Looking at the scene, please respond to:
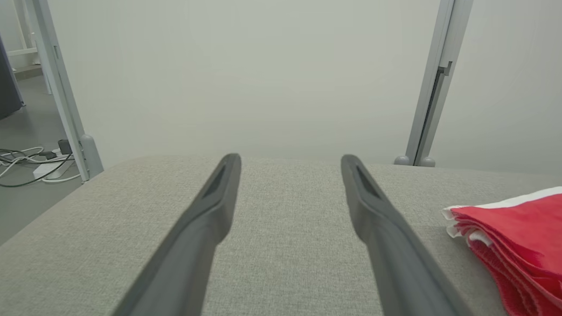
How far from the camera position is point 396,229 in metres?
0.071

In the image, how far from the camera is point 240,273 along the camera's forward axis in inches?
10.19

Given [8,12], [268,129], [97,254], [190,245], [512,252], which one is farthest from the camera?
[8,12]

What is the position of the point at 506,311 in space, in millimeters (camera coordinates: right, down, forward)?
(190, 131, 210)

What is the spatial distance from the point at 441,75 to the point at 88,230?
0.755 meters

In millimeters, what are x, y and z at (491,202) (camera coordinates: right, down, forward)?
(288, 61, 340)

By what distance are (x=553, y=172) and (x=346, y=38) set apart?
0.710 m

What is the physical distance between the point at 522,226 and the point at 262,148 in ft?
2.089

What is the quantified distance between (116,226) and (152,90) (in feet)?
1.765

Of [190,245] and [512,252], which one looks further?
[512,252]

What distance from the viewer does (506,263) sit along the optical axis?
0.199m

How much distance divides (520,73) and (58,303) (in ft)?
3.006

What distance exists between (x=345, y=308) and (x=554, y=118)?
80.3cm

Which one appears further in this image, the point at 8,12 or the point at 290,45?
the point at 8,12

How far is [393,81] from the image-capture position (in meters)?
0.642

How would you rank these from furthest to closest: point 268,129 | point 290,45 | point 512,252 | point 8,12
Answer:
point 8,12 → point 268,129 → point 290,45 → point 512,252

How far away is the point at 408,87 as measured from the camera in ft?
2.115

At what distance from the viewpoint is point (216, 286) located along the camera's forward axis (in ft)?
0.817

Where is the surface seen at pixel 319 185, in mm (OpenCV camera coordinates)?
(58, 41, 388)

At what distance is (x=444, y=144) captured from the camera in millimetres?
703

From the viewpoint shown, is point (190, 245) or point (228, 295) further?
point (228, 295)

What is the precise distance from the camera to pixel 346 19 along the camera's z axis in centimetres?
59.1

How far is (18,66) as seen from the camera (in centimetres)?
246.3
